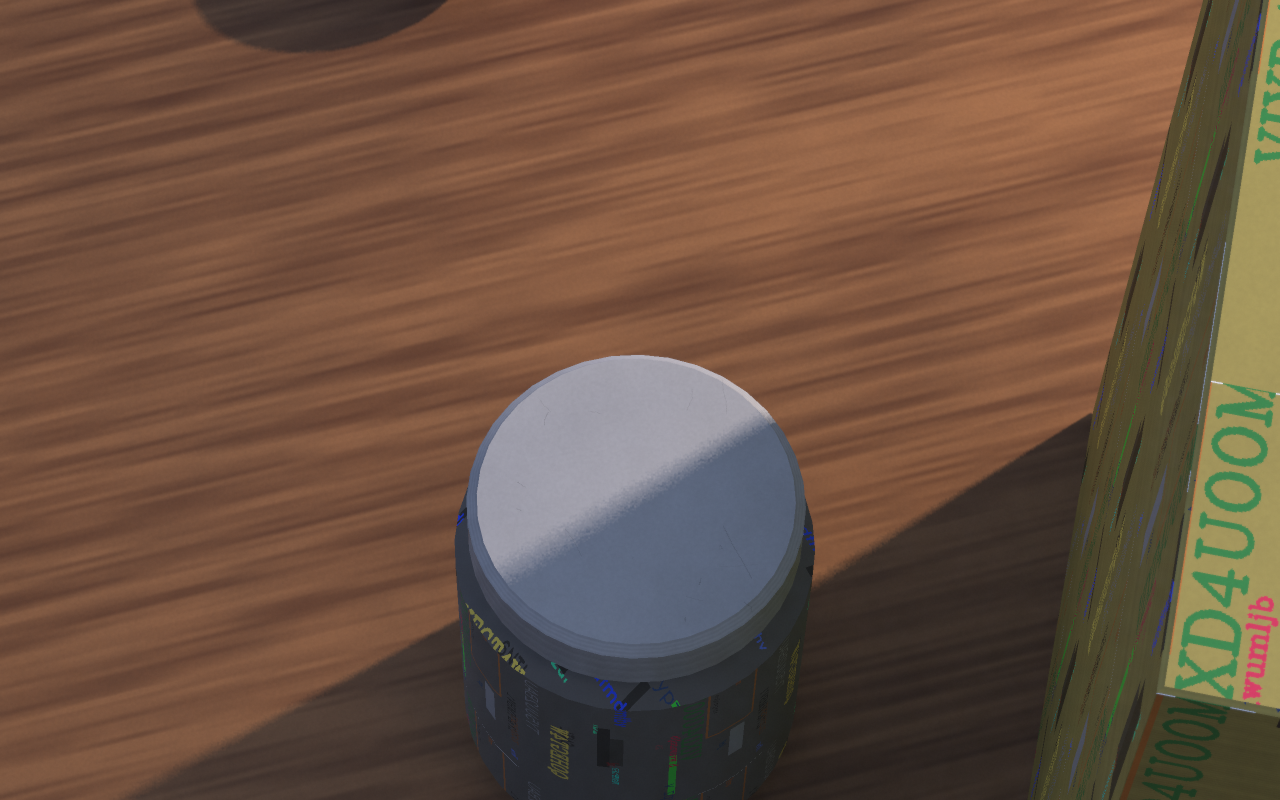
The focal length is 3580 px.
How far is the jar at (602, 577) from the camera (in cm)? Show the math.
True size ≈ 6.8 cm
Edge pixels: (456, 577), (811, 577)
Apparent size = 811 - 456 = 355 px
Depth = focal length · true size / apparent size = 3580 · 6.8 / 355 = 68.6 cm
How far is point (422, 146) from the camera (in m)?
0.822
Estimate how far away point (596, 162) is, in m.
0.820
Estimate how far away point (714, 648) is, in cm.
66.5
